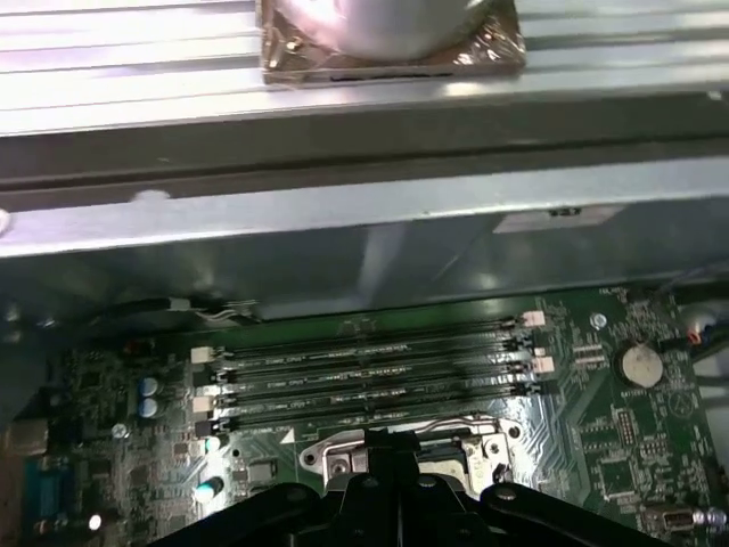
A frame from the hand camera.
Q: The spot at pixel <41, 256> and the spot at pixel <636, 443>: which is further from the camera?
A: It would be the spot at pixel <636, 443>.
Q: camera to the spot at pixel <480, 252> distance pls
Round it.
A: The depth is 0.14 metres.
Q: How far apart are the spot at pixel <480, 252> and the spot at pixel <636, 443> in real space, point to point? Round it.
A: About 0.15 metres apart.
